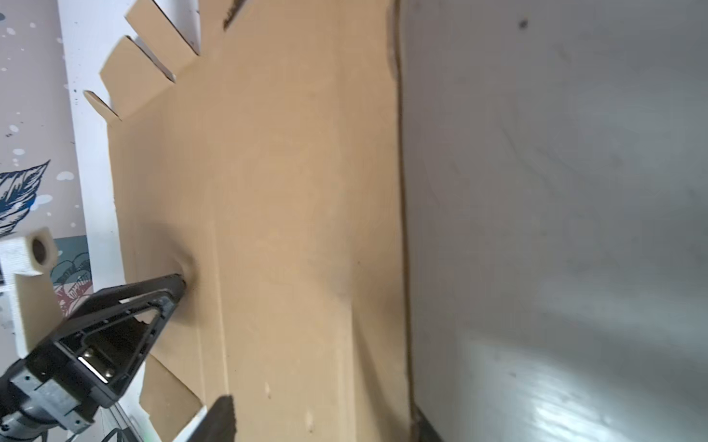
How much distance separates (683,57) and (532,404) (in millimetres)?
99

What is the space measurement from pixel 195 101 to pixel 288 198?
126 mm

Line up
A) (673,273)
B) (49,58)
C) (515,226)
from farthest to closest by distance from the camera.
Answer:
(49,58)
(515,226)
(673,273)

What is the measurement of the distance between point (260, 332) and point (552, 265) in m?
0.156

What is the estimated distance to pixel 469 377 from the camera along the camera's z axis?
0.128 meters

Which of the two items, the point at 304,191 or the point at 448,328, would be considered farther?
the point at 304,191

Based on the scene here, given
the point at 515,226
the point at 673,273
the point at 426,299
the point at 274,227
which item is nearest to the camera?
the point at 673,273

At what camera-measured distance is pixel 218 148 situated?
0.208 metres

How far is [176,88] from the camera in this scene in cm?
24.5

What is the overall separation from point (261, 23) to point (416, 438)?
17.9 cm

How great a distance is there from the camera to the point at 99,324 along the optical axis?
0.217m

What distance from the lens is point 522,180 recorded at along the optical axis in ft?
0.360

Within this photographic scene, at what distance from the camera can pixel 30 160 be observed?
534 mm

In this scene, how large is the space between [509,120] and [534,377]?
7.8cm

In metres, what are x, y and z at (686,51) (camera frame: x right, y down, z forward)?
(0.076, -0.037, 0.087)

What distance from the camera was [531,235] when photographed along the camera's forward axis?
0.361ft

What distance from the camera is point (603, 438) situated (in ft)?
0.343

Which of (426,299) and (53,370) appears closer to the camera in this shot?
(426,299)

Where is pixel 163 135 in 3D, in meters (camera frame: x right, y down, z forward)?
(-0.169, -0.071, 0.270)

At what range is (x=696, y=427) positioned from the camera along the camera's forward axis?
0.304ft

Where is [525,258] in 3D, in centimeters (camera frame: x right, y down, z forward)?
(5.4, 1.1, 11.2)

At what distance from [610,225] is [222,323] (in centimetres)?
22.7
